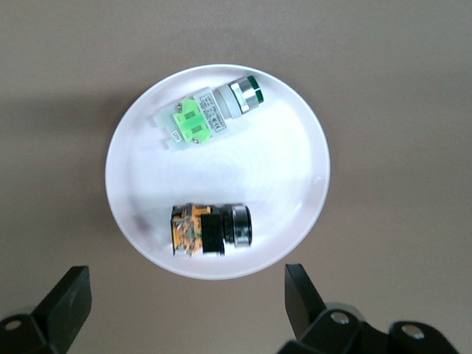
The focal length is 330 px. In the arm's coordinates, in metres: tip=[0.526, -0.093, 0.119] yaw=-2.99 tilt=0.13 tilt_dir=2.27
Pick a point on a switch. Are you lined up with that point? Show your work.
Switch: pixel (210, 230)
Where the gripper would land: (184, 185)
Gap right in the image ~ 0.020 m
Gap up in the image ~ -0.028 m
Image right, in the arm's axes = (cos(yaw), sin(yaw)) = (cos(-2.99), sin(-2.99)) = (-0.989, -0.151)
Image up, in the arm's axes = (-sin(yaw), cos(yaw)) = (0.151, -0.989)
Move = gap right * image right + gap up * image up = 0.020 * (-0.989, -0.151) + (-0.028) * (0.151, -0.989) = (-0.024, 0.025) m
New position = tip + move = (0.526, -0.093) + (-0.024, 0.025) = (0.502, -0.068) m
Distance to move = sqrt((-0.024)**2 + 0.025**2) = 0.035 m
Lined up (within 0.02 m)? 0.035 >= 0.02, so no
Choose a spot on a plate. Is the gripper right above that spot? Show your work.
Plate: pixel (280, 174)
Where the gripper would land: (184, 185)
Gap right in the image ~ 0.084 m
Gap up in the image ~ 0.007 m
Image right, in the arm's axes = (cos(yaw), sin(yaw)) = (cos(-2.99), sin(-2.99)) = (-0.989, -0.151)
Image up, in the arm's axes = (-sin(yaw), cos(yaw)) = (0.151, -0.989)
Move = gap right * image right + gap up * image up = 0.084 * (-0.989, -0.151) + 0.007 * (0.151, -0.989) = (-0.082, -0.020) m
New position = tip + move = (0.526, -0.093) + (-0.082, -0.020) = (0.444, -0.113) m
Distance to move = sqrt((-0.082)**2 + (-0.020)**2) = 0.084 m
Lined up (within 0.02 m)? 0.084 >= 0.02, so no
